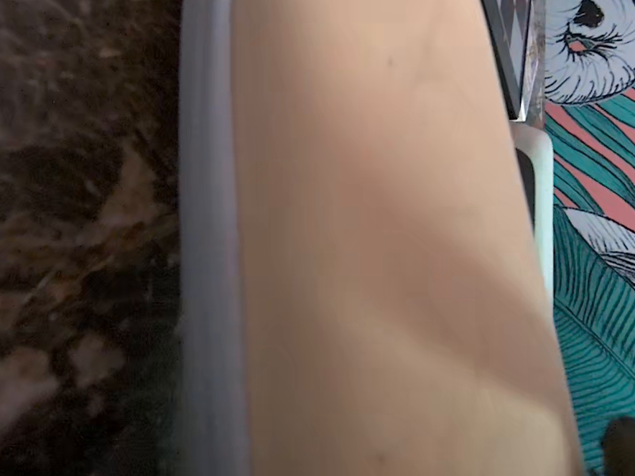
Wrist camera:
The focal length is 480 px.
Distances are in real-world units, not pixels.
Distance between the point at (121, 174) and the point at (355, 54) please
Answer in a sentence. As the crow flies, the point at (121, 174) to the point at (355, 54) is 5.0 centimetres.
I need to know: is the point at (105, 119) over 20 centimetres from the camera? no
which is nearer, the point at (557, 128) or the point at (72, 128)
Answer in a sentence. Weighing the point at (557, 128) against the point at (72, 128) for camera distance, the nearer is the point at (72, 128).
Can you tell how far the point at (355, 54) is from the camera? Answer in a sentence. Looking through the camera, the point at (355, 54) is about 8.3 centimetres away.
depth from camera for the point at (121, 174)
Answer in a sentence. Measured from the camera, the point at (121, 174) is 9.7 centimetres away.
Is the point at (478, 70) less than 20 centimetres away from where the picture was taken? yes
